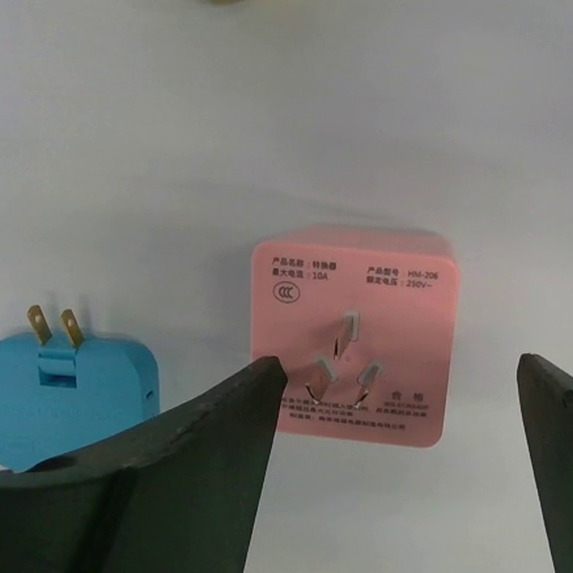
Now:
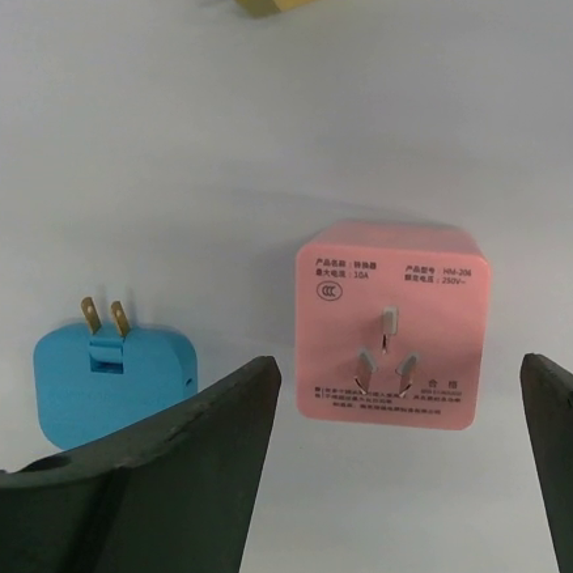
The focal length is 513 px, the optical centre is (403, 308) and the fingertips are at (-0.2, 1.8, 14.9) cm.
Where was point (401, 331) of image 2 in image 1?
[363, 337]
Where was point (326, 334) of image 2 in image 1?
[282, 339]
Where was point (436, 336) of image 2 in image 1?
[400, 344]
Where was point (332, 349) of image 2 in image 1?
[289, 356]
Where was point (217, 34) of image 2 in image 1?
[178, 22]
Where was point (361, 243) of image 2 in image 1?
[322, 243]
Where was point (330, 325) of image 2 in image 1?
[287, 329]
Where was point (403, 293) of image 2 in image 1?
[365, 296]
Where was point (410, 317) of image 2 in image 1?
[372, 322]
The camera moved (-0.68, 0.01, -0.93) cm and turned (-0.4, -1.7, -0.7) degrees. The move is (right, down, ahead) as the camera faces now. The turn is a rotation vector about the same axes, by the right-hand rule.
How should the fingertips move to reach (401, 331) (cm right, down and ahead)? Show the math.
Same point in image 1: (363, 337)
Lens distortion: small
With the camera's turn undone = (363, 337) rotated by (0.4, 1.7, 0.7) degrees = (378, 333)
Shift in x = 378 - 401 = -23 px
Pixels from centre = 378 - 403 = -25 px
Depth = (focal length * move right - pixels from centre * move ahead) / shift = (513 * (-0.68) - (-25) * (-0.93)) / (-23) = (-348.84 - 23.25) / (-23) = -372.09 / (-23) = 16.2 cm
Right of the camera = (x - centre x) * depth / focal length = (401 - 403) * 16.2 / 513 = -0.1 cm
Down from the camera = (y - centre y) * depth / focal length = (331 - 308) * 16.2 / 513 = 0.7 cm
From the fingertips = (right, down, depth) - fingertips = (-0.1, 0.7, 16.2) - (-0.2, 1.8, 14.9) = (0.1, -1.1, 1.3) cm
Between the fingers? no
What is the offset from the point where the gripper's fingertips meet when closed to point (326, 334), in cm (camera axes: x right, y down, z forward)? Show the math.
Same point in image 1: (282, 339)
Lens distortion: small
With the camera's turn undone = (282, 339) rotated by (0.4, 1.7, 0.7) degrees = (298, 334)
Shift in x = 298 - 326 = -28 px
Pixels from centre = 298 - 403 = -105 px
Depth = (focal length * move right - pixels from centre * move ahead) / shift = (513 * (-0.68) - (-105) * (-0.93)) / (-28) = (-348.84 - 97.65) / (-28) = -446.49 / (-28) = 15.9 cm
Right of the camera = (x - centre x) * depth / focal length = (326 - 403) * 15.9 / 513 = -2.4 cm
Down from the camera = (y - centre y) * depth / focal length = (334 - 308) * 15.9 / 513 = 0.8 cm
From the fingertips = (right, down, depth) - fingertips = (-2.4, 0.8, 15.9) - (-0.2, 1.8, 14.9) = (-2.2, -1.0, 1.0) cm
Between the fingers? maybe
